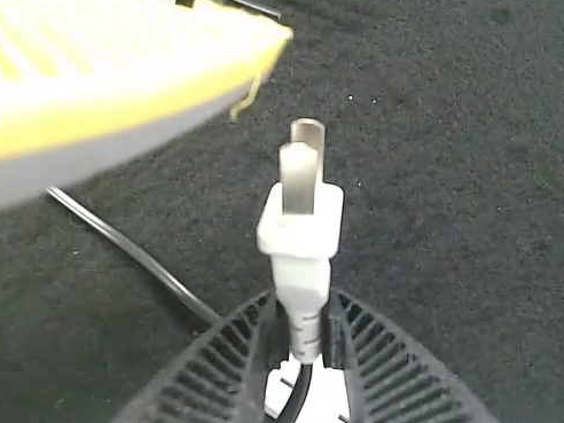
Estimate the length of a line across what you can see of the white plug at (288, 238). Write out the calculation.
Real span ≈ 1.6 cm
Opposite edges: (257, 233), (337, 246)
Span in the image = √((337 − 257)² + (246 − 233)²) = 81 px
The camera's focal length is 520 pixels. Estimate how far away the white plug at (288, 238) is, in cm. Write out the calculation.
Depth = focal length × real span / span in the image = 520 × 1.6 / 81 = 10.3 cm
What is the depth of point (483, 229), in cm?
22.2
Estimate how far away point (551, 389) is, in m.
0.20
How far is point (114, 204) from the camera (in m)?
0.19
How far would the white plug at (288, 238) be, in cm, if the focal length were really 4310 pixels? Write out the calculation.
Depth = focal length × real span / span in the image = 4310 × 1.6 / 81 = 85.1 cm
